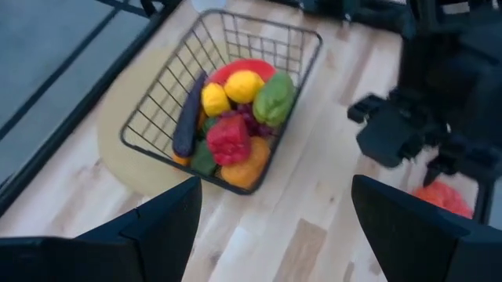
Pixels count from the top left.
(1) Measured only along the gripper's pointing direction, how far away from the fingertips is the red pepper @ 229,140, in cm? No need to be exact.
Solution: 25
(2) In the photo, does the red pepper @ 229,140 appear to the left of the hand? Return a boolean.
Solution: True
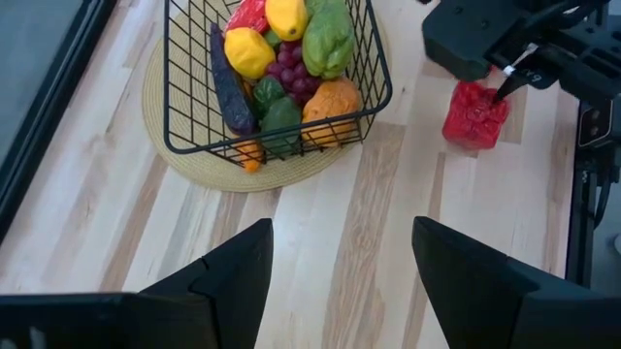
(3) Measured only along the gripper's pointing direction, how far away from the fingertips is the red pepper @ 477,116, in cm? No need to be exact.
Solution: 22
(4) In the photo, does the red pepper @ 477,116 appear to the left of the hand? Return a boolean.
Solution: False
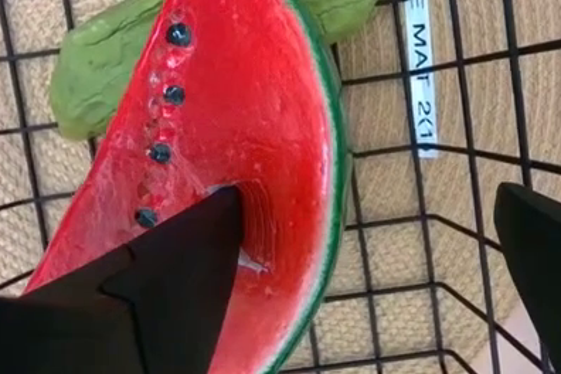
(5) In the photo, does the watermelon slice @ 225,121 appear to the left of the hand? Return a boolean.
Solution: True
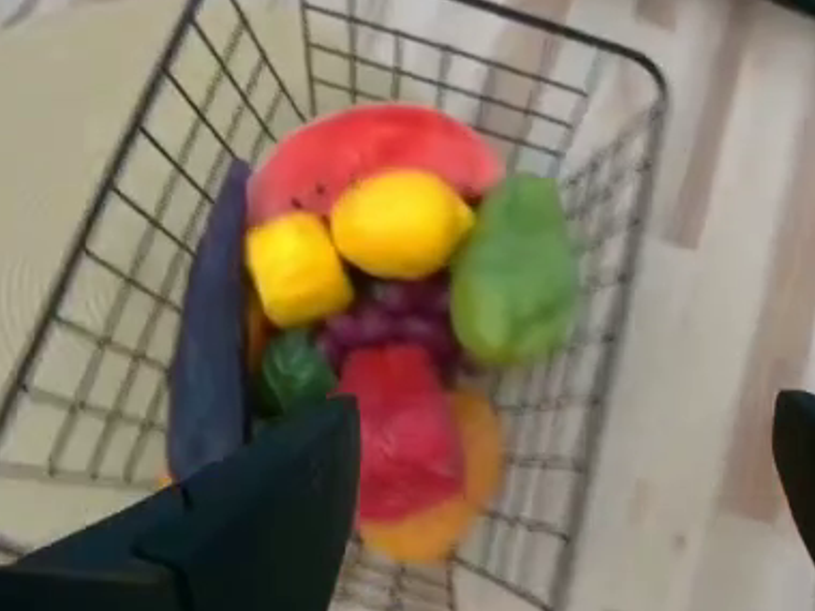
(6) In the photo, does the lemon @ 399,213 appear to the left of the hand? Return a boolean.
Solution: True
